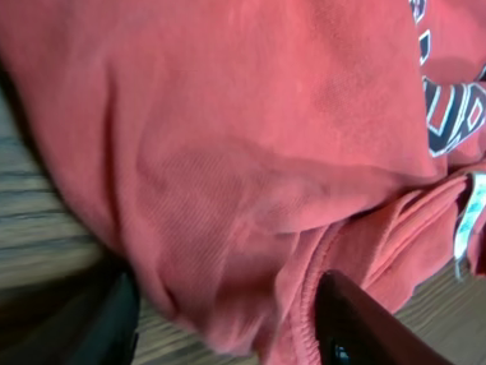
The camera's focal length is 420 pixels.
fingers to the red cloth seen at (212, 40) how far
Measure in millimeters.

58 mm

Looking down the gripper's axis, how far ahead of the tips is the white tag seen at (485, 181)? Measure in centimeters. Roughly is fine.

7 cm

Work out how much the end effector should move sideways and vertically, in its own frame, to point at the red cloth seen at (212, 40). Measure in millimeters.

left: 3 mm / up: 50 mm

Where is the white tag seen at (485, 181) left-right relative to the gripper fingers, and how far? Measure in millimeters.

right: 104 mm

